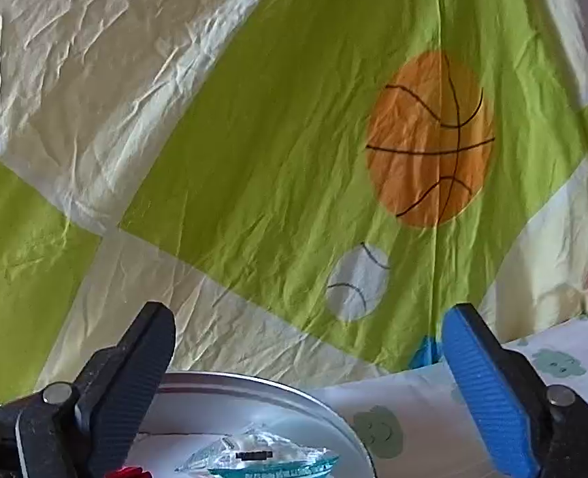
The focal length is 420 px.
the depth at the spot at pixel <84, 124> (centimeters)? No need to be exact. 31 centimeters.
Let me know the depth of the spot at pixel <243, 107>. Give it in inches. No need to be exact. 13 inches.
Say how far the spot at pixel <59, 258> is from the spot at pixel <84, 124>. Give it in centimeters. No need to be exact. 12 centimeters.
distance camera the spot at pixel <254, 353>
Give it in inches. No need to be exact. 15 inches.
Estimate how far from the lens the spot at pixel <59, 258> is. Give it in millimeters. 326 millimeters.
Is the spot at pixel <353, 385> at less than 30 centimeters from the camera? No.
